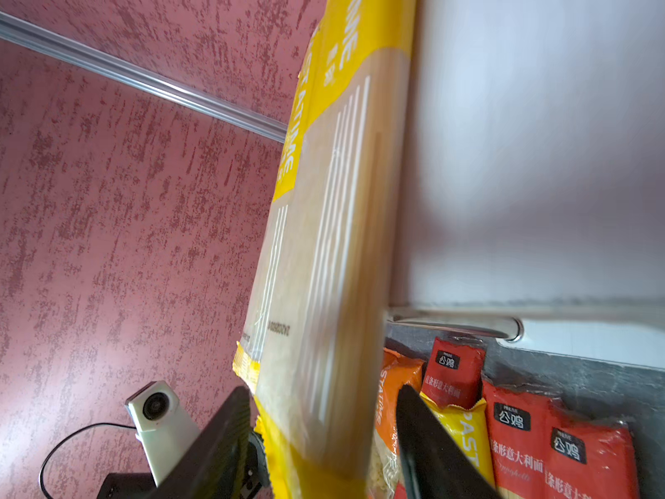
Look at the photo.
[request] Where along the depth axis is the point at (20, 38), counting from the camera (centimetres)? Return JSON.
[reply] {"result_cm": 51.0}
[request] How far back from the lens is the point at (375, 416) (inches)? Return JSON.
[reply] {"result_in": 3.3}
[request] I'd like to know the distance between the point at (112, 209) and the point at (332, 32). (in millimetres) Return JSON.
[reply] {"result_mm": 649}
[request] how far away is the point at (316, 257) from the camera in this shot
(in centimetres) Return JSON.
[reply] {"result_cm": 10.6}
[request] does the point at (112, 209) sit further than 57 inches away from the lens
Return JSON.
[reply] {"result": false}
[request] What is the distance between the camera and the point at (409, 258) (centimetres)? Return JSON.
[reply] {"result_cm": 8.9}
